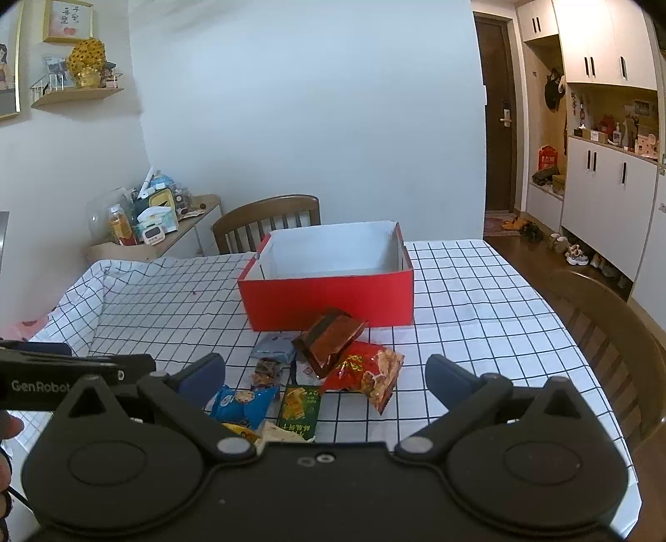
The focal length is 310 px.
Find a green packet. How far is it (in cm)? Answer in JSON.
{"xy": [301, 407], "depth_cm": 36.5}
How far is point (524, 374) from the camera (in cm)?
36.7
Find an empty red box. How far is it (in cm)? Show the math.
Location: (329, 298)
Endpoints: (238, 280), (414, 273)
Size in the image = √((414 − 238)² + (280 − 273)²) = 176 px
Physical size ≈ 28.1 cm
Distance from the camera = focal length × physical size ÷ size in the image = 310 × 28.1 ÷ 176 = 49.5 cm
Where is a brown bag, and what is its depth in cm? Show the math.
Location: (331, 340)
Endpoints: (307, 362), (349, 314)
Size in the image = √((349 − 307)² + (362 − 314)²) = 64 px
Physical size ≈ 9.0 cm
Distance from the camera = focal length × physical size ÷ size in the image = 310 × 9.0 ÷ 64 = 43.6 cm
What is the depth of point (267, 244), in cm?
62.7
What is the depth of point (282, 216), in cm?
127.1
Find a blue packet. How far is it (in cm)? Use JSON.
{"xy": [242, 402], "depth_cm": 35.6}
